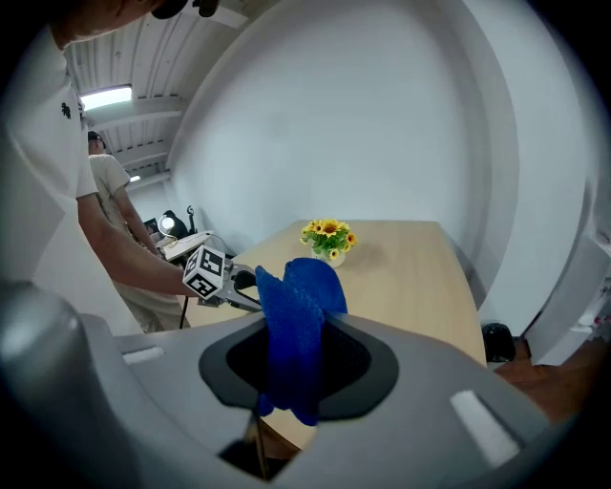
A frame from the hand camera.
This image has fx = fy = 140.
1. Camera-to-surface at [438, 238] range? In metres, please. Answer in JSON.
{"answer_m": 0.511}
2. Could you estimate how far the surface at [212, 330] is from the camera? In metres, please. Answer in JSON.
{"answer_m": 0.064}
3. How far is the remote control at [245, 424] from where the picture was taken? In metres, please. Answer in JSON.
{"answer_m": null}
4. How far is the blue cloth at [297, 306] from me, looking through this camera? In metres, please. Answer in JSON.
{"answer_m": 0.090}
